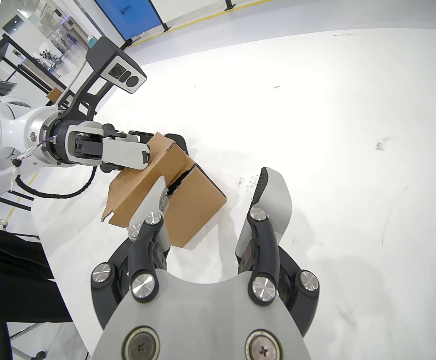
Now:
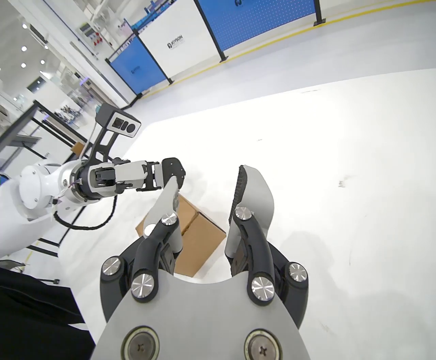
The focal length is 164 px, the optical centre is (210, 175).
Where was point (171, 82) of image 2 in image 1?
[166, 29]
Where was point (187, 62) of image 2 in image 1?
[187, 6]
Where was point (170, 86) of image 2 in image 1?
[166, 33]
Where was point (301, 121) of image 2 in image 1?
[331, 68]
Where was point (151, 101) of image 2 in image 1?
[142, 50]
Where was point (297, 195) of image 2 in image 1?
[320, 157]
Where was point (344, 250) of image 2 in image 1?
[377, 227]
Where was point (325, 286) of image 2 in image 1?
[348, 267]
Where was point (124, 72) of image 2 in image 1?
[112, 12]
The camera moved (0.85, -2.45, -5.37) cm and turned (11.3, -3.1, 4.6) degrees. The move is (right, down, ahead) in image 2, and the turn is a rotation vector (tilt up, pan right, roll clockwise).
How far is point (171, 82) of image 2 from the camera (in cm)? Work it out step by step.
In image 1: (166, 29)
Lens distortion: too large to triangulate
Depth ~ 339.3 cm
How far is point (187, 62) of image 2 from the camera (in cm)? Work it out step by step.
In image 1: (187, 6)
Lens distortion: too large to triangulate
Depth ~ 301.2 cm
